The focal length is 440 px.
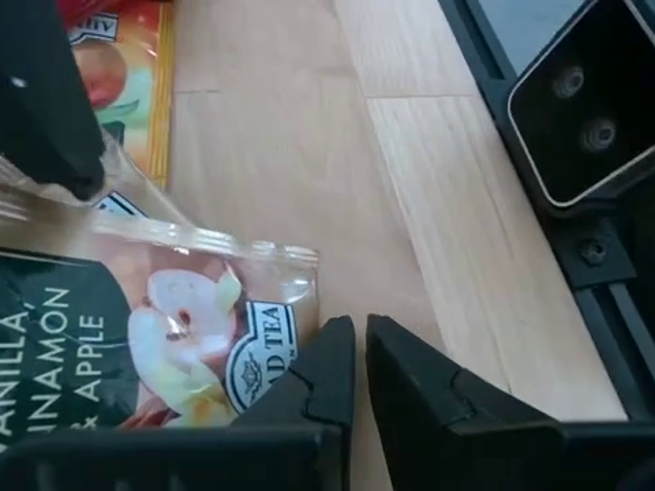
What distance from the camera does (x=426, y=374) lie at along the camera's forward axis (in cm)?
7.4

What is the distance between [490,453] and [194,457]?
0.032 meters

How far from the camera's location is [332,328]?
0.312ft

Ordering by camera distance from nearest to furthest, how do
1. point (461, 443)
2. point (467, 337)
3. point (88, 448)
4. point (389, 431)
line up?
point (88, 448)
point (461, 443)
point (389, 431)
point (467, 337)

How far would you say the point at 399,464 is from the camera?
8.1cm

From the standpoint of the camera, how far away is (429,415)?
0.065 metres

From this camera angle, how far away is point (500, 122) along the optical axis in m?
0.156

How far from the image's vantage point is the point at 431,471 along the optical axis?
0.215 feet

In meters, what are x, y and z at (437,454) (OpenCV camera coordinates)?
(0.016, 0.030, 0.063)

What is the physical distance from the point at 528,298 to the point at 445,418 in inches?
3.36

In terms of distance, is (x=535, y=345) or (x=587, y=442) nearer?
(x=587, y=442)

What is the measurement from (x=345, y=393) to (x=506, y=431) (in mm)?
28

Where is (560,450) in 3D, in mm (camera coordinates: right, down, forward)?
(19, 17, 36)

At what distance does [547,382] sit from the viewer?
12.4cm

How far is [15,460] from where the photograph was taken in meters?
0.035
